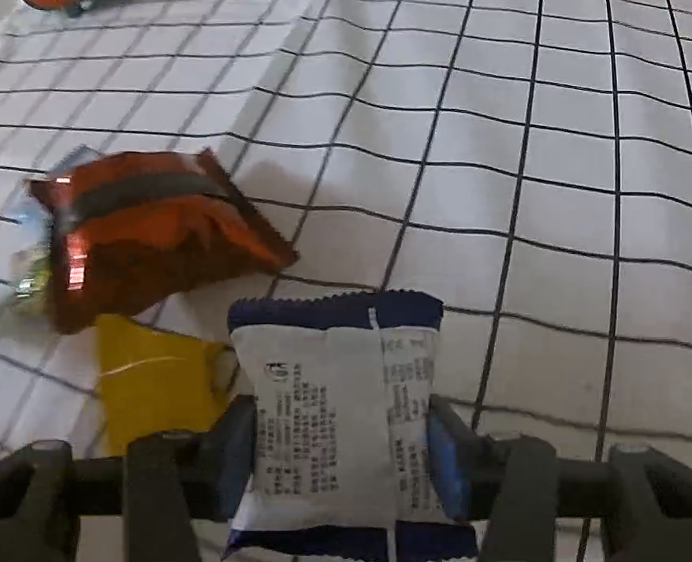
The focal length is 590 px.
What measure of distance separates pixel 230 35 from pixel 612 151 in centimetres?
25.9

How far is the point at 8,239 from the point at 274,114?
16.8 centimetres

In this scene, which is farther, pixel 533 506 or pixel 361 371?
pixel 361 371

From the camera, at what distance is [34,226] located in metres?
0.284

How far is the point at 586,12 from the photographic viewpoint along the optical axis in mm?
337

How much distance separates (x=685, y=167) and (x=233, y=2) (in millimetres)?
330

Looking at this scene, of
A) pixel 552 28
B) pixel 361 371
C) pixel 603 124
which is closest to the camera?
pixel 361 371

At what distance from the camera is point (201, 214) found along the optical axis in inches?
8.83

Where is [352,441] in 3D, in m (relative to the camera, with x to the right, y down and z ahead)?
(0.002, 0.038, 0.134)

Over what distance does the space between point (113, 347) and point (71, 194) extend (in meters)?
0.066

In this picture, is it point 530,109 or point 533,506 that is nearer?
point 533,506

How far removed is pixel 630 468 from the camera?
0.264ft

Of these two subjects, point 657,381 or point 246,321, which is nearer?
point 246,321

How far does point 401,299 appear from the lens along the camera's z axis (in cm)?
15.1

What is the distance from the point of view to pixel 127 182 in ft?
0.721

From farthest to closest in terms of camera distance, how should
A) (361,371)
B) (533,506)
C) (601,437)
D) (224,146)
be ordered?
(224,146)
(601,437)
(361,371)
(533,506)

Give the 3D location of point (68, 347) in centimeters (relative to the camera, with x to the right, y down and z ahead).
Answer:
(-12.7, 3.1, 24.6)

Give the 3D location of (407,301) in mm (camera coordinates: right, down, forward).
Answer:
(16, 5, 151)

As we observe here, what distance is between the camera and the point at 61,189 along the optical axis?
0.724 ft

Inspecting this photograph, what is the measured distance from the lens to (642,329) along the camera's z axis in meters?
0.211

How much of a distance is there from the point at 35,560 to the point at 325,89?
11.75 inches

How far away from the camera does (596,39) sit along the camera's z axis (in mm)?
318

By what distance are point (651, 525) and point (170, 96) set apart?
0.346 m
